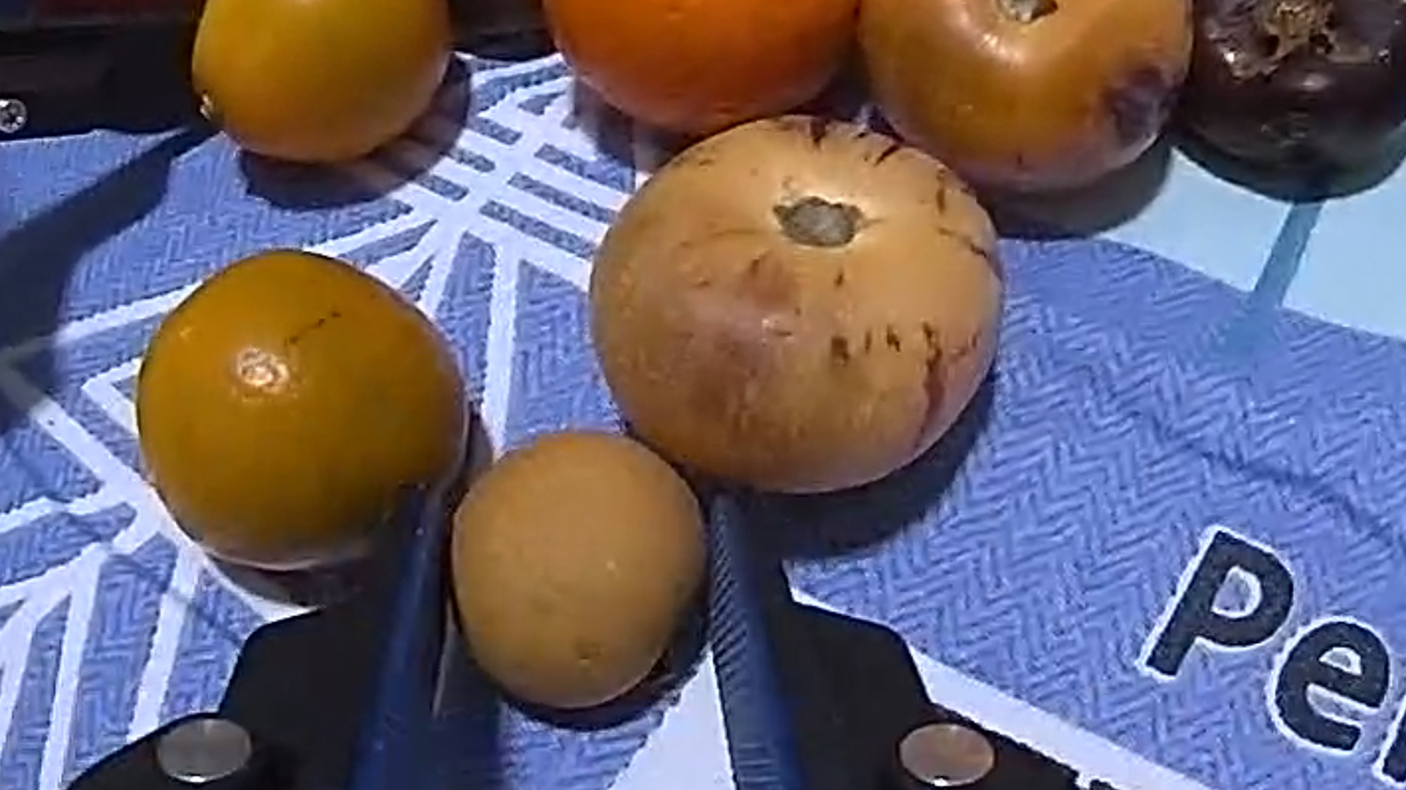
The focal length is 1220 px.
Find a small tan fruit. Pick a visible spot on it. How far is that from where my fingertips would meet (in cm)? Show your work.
Where the fingertips would meet: pixel (591, 552), depth ≈ 12.9 cm
Small tan fruit: pixel (579, 571), depth ≈ 11.4 cm
Forward = object depth - fingertip depth = 11.4 - 12.9 = -1.5 cm
Right of the fingertips ≈ -0.1 cm
Down from the fingertips ≈ -0.2 cm
Distance = sqrt(forward^2 + right^2 + down^2) = sqrt((-1.5)^2 + (-0.1)^2 + (-0.2)^2) = 1.5 cm
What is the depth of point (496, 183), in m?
0.179
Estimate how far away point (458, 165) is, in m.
0.183
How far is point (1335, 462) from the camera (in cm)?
12.2
